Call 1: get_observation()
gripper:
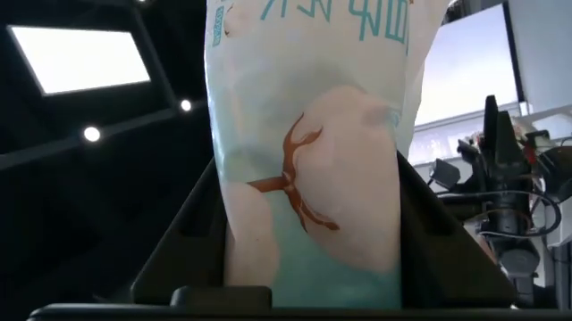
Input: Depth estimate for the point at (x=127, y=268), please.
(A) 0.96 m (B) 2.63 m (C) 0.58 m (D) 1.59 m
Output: (B)
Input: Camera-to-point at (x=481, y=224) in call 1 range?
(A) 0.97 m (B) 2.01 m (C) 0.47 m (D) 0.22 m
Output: (C)
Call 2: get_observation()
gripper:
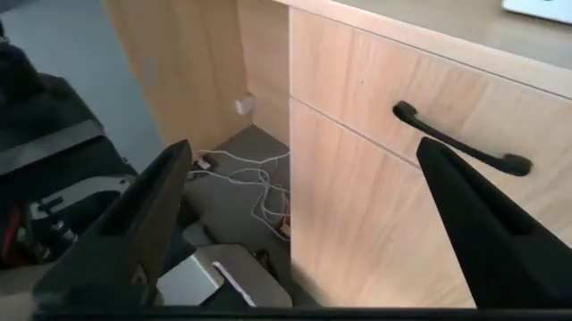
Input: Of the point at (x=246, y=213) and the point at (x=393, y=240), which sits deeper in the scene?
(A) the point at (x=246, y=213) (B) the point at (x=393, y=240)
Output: (A)
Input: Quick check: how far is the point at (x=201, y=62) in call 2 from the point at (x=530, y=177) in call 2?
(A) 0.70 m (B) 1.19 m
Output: (B)
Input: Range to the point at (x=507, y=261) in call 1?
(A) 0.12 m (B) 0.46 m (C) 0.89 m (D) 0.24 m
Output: (B)
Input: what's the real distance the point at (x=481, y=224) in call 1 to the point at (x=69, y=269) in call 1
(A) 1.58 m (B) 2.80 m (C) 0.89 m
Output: (B)
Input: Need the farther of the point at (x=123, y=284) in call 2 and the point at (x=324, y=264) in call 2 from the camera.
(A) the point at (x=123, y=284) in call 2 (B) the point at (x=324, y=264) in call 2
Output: (B)
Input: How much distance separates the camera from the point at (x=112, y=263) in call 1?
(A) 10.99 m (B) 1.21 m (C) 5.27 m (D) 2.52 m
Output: (D)
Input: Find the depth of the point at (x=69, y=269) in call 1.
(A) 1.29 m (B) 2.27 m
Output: (B)
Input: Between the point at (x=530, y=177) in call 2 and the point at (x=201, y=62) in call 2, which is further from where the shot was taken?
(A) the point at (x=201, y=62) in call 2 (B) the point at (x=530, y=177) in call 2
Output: (A)
